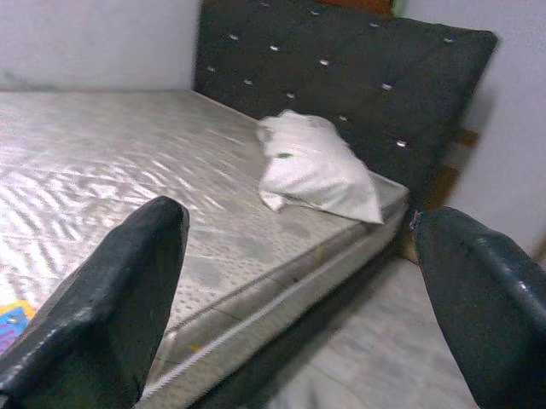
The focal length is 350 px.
Prompt: i need the depth for the point at (276, 152)
Answer in cm.
Response: 105.7

Prompt: i need the depth for the point at (301, 159)
Answer in cm.
Response: 100.7

Prompt: i need the depth for the point at (292, 151)
Answer in cm.
Response: 103.9

Prompt: i need the depth for the point at (103, 265)
Answer in cm.
Response: 6.5

Prompt: i need the depth for the point at (205, 226)
Answer in cm.
Response: 81.7

Prompt: i need the depth for the point at (108, 194)
Answer in cm.
Response: 83.1

Prompt: What's the camera depth reading for the point at (530, 267)? Answer in cm.
Response: 6.7

